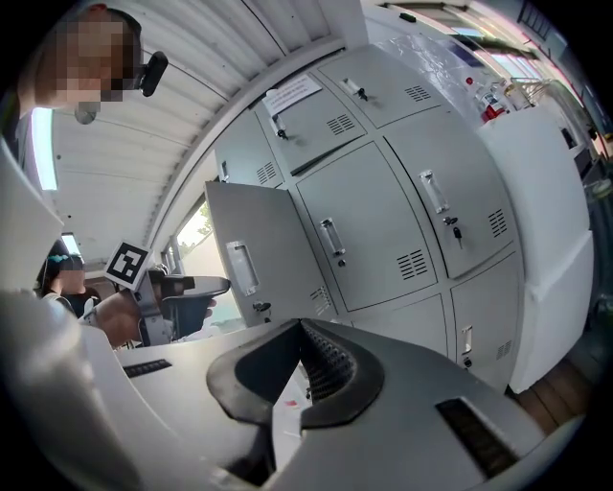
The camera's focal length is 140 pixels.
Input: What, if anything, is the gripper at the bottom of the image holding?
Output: Nothing appears to be held.
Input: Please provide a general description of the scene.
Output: A wide-angle view shows a bank of grey metal lockers with handles, keys and ventilation slots beneath a white panelled ceiling. A gripper with dark jaws occupies the foreground, and people are partly visible on the left, near a black-and-white square marker. White surfaces and assorted equipment appear on the right.
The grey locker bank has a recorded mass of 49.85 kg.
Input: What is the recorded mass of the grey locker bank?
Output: 49.85 kg
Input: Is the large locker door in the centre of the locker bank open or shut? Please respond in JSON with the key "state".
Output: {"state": "shut"}
Input: Let me know how far beyond point (398, 239) point (176, 223) sits along the viewing direction. No need to be exact.
Output: Around 1735 millimetres deeper.
